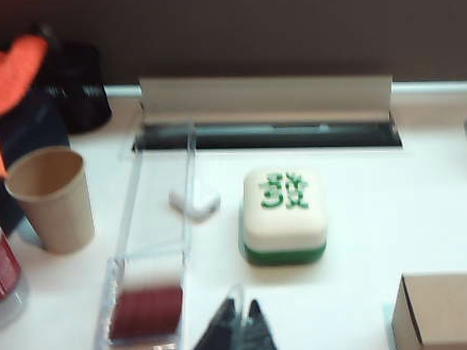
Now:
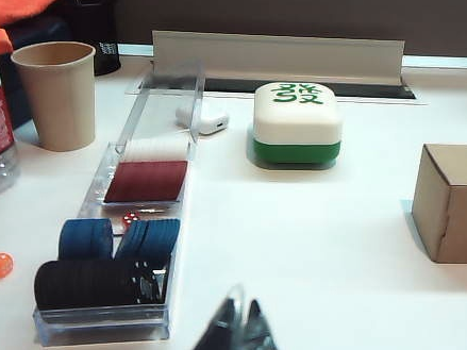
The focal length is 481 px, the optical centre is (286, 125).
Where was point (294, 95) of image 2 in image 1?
[280, 194]
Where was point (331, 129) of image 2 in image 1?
[316, 236]
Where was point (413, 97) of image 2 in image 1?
[399, 143]
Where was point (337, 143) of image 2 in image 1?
[322, 245]
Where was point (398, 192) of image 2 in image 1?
[381, 293]
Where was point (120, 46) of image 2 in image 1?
[107, 87]
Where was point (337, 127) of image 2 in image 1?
[322, 233]
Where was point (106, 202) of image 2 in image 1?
[113, 340]
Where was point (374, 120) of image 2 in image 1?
[361, 183]
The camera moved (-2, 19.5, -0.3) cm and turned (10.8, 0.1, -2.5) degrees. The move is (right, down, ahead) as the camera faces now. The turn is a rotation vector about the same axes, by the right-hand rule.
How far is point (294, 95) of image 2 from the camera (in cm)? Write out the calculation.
In image 1: (280, 194)
Lens distortion: small
Without the rotation = (280, 194) rotated by (-10.8, -0.1, 2.5) degrees = (274, 290)
Parallax in y = 290 - 95 = 195 px
Pixels from centre = 290 - 125 = 165 px
Depth = (focal length × move down - pixels from centre × move ahead) / parallax = (481 × 19.5 - 165 × (-0.3)) / 195 = (9379.5 - (-49.5)) / 195 = 9429 / 195 = 48.4 cm
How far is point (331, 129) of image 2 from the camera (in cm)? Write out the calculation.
In image 1: (316, 236)
Lens distortion: small
Without the rotation = (316, 236) rotated by (-10.8, -0.1, 2.5) degrees = (310, 338)
Parallax in y = 338 - 129 = 209 px
Pixels from centre = 338 - 125 = 213 px
Depth = (focal length × move down - pixels from centre × move ahead) / parallax = (481 × 19.5 - 213 × (-0.3)) / 209 = (9379.5 - (-63.9)) / 209 = 9443.4 / 209 = 45.2 cm
